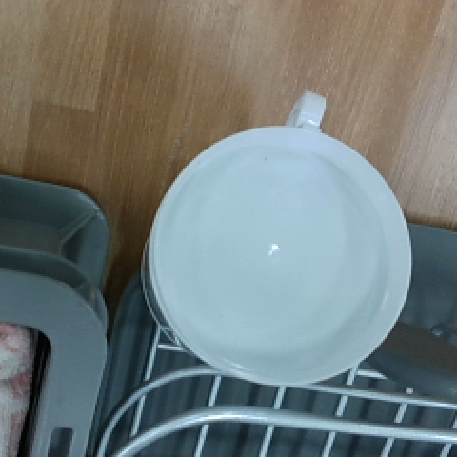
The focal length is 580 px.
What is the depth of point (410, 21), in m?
0.270
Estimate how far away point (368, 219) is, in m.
0.154
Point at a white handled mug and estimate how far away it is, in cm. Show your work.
Location: (277, 269)
Edge pixels: (167, 332), (388, 185)
Span in pixels = √((388 − 167)² + (332 − 185)²) = 265 px
Real span ≈ 6.8 cm
Distance = focal length × real span / span in pixels = 580 × 6.8 / 265 = 14.9 cm
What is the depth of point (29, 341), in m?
0.171
